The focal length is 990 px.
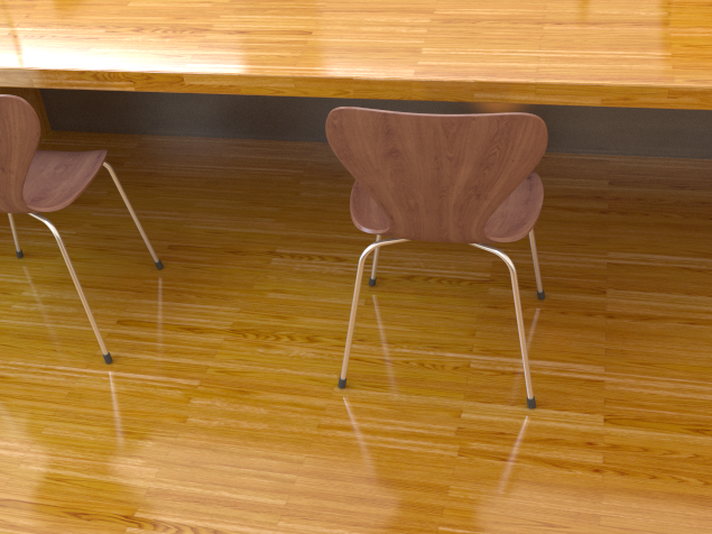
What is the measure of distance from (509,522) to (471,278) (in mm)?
738

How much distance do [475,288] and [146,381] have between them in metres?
0.82

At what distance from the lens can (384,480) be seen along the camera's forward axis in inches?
78.1

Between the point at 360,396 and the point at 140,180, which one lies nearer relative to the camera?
the point at 360,396

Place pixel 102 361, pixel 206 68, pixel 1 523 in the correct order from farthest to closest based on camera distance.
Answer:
pixel 102 361, pixel 206 68, pixel 1 523

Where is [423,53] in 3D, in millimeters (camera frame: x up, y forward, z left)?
(444, 2109, -139)

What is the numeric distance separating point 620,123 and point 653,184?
0.20 metres

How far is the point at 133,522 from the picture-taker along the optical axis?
1.93 m

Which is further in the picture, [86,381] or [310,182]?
[310,182]

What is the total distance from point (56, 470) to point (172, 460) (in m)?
0.25

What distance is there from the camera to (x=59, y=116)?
10.3 feet

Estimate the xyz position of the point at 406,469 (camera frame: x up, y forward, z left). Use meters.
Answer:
(-0.41, 2.00, -0.10)

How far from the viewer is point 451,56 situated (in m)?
2.09

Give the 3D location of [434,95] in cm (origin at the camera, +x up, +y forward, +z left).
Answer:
(34, 204, -16)

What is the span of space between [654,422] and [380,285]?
2.40 ft

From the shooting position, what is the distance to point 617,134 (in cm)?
283

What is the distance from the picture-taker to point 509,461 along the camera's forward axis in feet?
6.58

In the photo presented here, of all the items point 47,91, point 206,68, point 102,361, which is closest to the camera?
point 206,68

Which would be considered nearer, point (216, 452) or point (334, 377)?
point (216, 452)

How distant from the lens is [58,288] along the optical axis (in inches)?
99.8

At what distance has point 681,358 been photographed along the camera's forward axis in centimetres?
221

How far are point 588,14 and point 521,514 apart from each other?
3.52ft

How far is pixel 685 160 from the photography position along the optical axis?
9.26 feet
